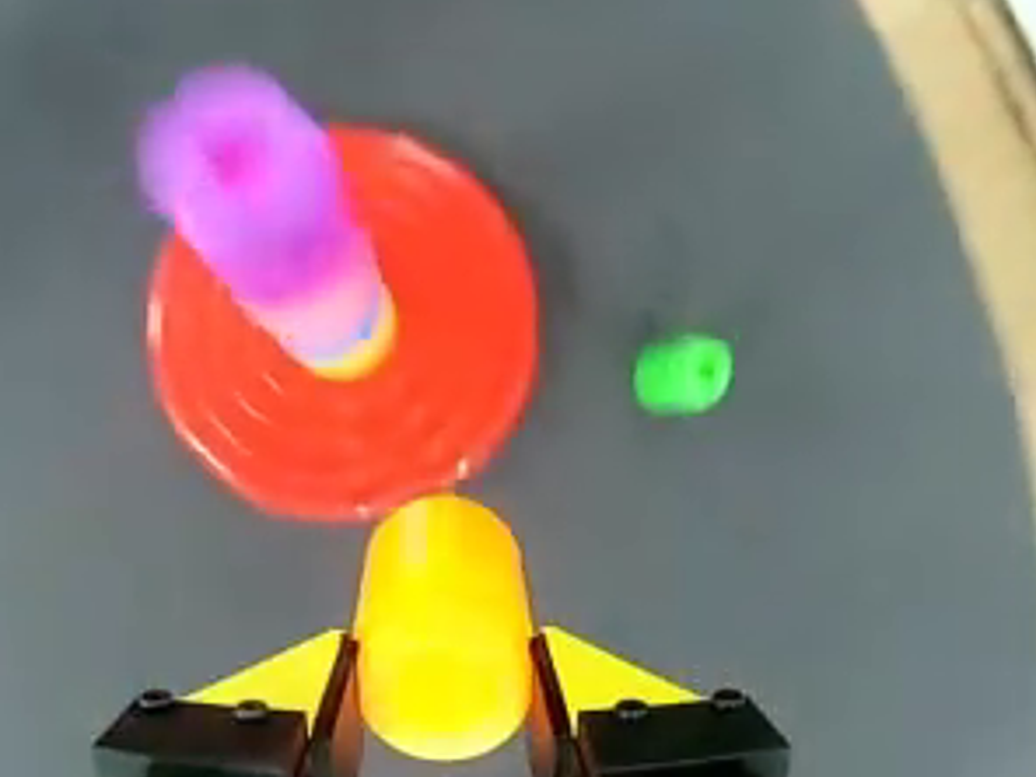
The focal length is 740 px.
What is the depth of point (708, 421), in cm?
34.1
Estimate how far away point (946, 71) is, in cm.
114.2
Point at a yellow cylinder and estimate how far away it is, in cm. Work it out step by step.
Position in the image: (446, 624)
Edges: (355, 628), (530, 628)
Apparent span = 530 - 355 = 175 px
Real span: about 2.7 cm
Depth = focal length * real span / apparent span = 740 * 2.7 / 175 = 11.4 cm
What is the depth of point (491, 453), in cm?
33.1
